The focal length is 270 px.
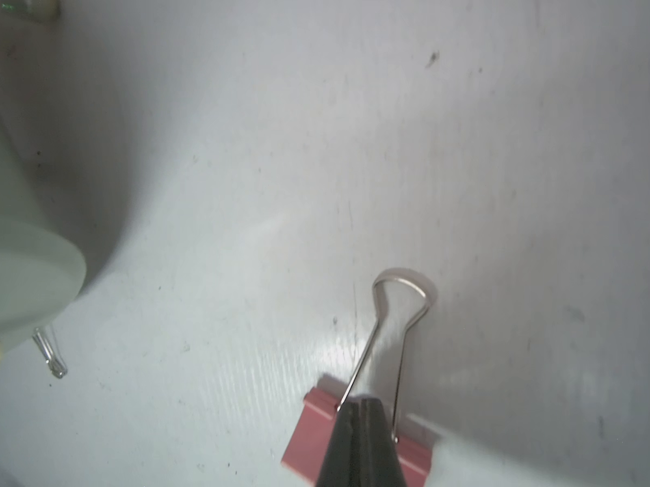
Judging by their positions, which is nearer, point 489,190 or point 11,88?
point 489,190

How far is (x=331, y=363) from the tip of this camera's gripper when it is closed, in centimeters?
1.7

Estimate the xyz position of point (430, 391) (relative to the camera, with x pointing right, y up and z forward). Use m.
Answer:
(0.035, -0.046, 0.089)

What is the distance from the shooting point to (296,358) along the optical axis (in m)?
0.113

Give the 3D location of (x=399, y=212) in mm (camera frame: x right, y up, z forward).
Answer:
(24, 9, 87)

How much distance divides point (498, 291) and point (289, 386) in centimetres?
8.9

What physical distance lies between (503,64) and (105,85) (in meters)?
0.168

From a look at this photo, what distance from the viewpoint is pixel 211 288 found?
129 mm

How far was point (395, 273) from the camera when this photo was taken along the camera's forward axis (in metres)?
0.090

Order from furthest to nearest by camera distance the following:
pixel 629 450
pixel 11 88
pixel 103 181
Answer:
pixel 11 88 > pixel 103 181 > pixel 629 450

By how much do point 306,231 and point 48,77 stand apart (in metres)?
0.169

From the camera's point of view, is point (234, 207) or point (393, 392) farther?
point (234, 207)

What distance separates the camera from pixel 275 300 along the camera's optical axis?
0.373ft

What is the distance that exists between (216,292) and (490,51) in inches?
5.08

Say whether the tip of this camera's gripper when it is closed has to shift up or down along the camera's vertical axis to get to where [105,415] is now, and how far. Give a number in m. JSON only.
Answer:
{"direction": "down", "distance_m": 0.062}

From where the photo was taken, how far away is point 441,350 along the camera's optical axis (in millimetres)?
86

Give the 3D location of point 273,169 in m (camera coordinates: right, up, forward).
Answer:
(-0.019, 0.026, 0.105)

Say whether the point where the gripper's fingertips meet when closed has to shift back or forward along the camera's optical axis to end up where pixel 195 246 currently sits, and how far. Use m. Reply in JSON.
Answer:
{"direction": "forward", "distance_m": 0.037}

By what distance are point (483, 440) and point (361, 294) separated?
5.7 cm

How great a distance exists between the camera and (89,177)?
15.3 centimetres

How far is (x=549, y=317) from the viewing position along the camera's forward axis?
7.2 cm

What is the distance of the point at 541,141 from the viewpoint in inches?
2.69

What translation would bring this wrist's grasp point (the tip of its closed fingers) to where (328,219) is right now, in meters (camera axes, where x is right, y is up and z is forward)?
(-0.007, 0.061, 0.005)

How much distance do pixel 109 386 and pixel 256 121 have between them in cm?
19.9

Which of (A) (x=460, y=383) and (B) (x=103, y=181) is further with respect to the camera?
(B) (x=103, y=181)

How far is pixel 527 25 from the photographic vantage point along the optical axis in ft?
0.219

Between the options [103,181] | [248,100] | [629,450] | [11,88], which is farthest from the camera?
[11,88]
